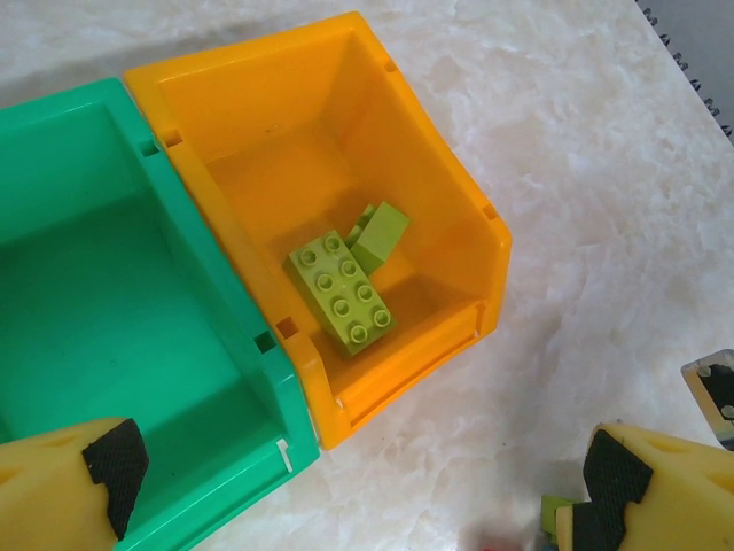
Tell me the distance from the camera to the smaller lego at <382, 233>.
Roughly 24.7 cm from the viewpoint.
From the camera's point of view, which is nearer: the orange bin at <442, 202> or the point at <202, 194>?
Going with the point at <202, 194>.
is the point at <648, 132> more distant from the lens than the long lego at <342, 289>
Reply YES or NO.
YES
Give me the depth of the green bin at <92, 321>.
Estimated at 22.2 cm.
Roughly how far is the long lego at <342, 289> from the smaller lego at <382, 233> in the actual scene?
That's roughly 3.8 cm.
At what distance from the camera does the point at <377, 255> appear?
I'd estimate 24.2 cm.
